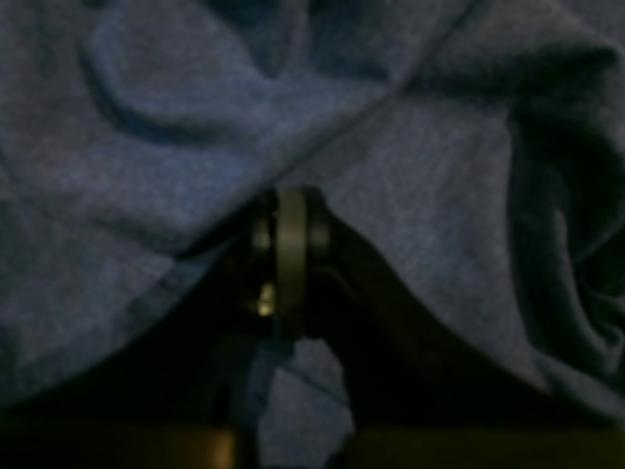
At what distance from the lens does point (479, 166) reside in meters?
0.130

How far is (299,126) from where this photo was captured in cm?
10.6

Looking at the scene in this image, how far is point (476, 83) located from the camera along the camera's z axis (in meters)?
0.123

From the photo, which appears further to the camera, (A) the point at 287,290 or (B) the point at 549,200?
(B) the point at 549,200

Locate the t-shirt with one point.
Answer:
[402,182]

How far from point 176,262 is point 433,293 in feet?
0.281

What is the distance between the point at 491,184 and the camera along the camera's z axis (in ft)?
0.429

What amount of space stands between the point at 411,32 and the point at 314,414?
12.5 centimetres

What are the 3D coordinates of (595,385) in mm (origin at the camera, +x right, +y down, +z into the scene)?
(107, 57, 138)

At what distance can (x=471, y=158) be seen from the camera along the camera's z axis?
0.425 ft

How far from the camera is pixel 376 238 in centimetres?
12.1

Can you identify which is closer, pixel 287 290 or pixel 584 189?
pixel 287 290

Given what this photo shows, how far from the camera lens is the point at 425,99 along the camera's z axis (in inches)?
4.88

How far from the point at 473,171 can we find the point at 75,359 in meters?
0.143

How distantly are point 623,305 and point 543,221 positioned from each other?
1.78 inches

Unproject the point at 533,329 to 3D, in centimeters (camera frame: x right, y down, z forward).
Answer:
(8.3, 3.6, 13.8)

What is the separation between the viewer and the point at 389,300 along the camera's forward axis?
6.9 centimetres
